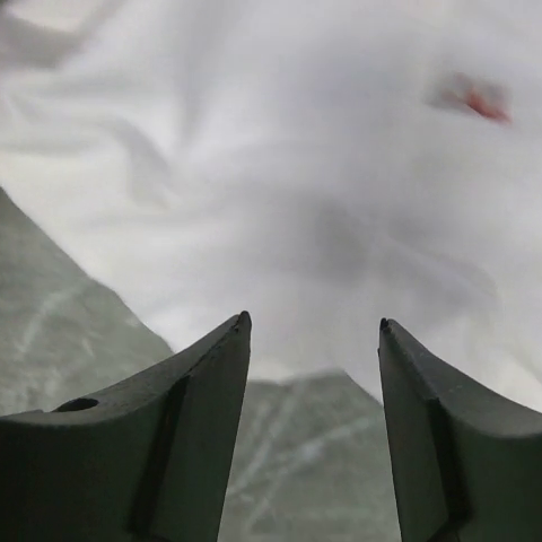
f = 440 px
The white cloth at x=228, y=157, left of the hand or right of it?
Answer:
left
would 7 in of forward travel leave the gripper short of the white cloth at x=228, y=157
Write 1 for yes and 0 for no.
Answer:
0
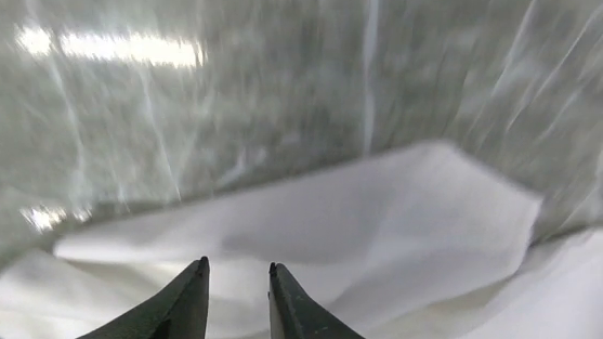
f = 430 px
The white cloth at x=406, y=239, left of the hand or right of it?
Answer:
right
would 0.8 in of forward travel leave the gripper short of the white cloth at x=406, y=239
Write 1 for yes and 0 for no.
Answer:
1
